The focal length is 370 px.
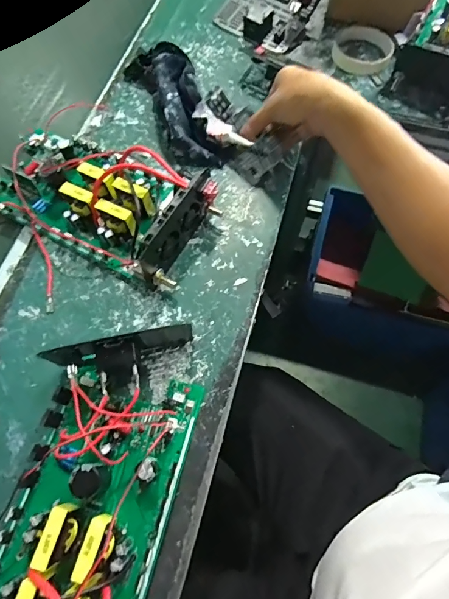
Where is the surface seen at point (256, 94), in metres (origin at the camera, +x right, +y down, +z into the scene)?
(0.045, -0.292, 0.526)

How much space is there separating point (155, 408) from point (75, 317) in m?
0.13

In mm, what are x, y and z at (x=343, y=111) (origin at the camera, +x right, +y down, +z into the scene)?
(113, -179, 352)

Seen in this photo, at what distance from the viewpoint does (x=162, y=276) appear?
39.1 cm

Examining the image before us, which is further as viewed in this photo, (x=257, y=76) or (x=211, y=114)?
(x=257, y=76)

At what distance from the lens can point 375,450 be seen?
52.4cm

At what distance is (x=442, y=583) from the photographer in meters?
0.27

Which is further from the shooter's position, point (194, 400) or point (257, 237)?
point (257, 237)

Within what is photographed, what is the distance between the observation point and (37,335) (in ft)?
1.26

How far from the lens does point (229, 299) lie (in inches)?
15.96

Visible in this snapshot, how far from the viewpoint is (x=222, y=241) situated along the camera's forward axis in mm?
432

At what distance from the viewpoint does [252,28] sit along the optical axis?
56.4 centimetres

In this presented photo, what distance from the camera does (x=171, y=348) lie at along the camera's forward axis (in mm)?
383

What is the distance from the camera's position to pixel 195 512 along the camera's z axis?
33.0 centimetres

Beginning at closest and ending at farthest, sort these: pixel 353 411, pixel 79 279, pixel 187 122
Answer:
1. pixel 79 279
2. pixel 187 122
3. pixel 353 411

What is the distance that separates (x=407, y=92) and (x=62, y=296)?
1.768 feet

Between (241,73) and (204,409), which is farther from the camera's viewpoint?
(241,73)

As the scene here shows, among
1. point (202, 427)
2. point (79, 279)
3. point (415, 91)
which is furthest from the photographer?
point (415, 91)

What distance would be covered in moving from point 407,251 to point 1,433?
0.43 meters

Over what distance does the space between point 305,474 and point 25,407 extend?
35.0cm

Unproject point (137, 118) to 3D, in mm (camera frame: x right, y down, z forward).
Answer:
(-118, -246, 502)

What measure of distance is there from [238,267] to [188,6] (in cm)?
47.2

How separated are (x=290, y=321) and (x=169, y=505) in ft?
3.05
